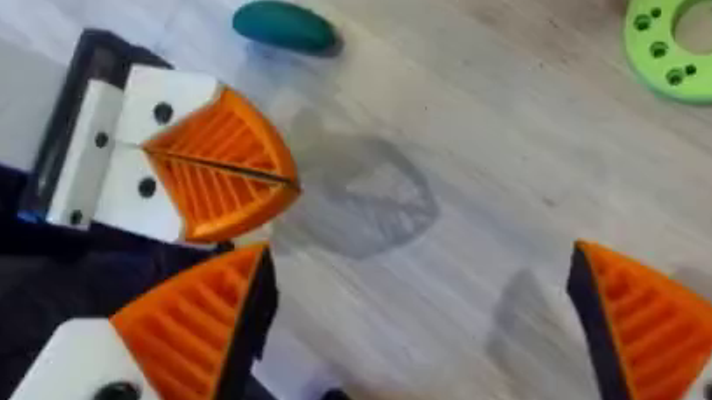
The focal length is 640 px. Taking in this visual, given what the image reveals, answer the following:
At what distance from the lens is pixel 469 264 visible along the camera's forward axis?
1.406 ft

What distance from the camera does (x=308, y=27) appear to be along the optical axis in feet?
1.535

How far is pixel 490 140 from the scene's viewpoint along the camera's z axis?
428mm

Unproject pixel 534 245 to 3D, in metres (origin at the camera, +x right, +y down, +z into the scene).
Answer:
(0.117, 0.030, 0.409)

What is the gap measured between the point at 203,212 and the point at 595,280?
0.673 feet

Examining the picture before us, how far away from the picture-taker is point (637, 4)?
372 mm

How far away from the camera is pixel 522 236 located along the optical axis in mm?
413

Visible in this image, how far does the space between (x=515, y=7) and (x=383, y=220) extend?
0.172 m

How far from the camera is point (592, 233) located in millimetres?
393

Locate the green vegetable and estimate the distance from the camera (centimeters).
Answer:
(286,27), 47.2 centimeters

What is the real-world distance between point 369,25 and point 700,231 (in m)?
0.268

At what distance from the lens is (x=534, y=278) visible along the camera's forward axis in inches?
16.05

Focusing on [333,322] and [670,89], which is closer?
[670,89]

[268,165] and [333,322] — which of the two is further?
[333,322]

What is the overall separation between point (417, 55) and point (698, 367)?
1.201 feet

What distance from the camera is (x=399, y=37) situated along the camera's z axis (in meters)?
0.464

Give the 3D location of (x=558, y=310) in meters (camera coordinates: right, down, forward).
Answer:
(0.130, 0.071, 0.399)

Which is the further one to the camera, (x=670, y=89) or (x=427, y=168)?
(x=427, y=168)
